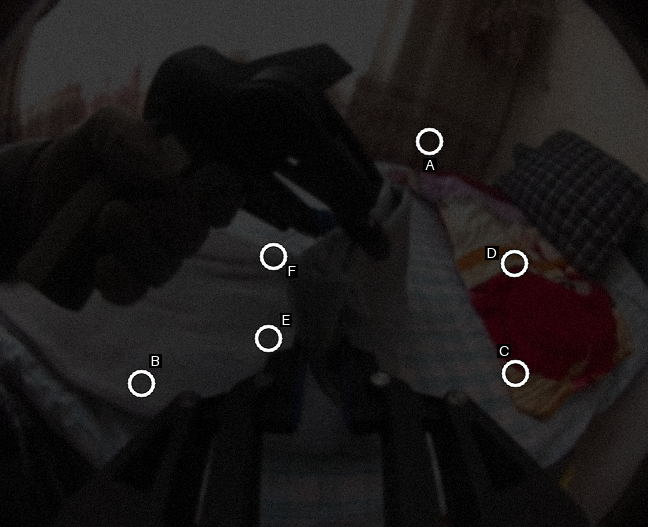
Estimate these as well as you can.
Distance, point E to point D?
37 cm

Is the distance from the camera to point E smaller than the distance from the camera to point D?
yep

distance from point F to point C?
31 cm

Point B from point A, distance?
115 cm

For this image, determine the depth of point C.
19 cm

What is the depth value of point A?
90 cm

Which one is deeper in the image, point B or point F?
point F

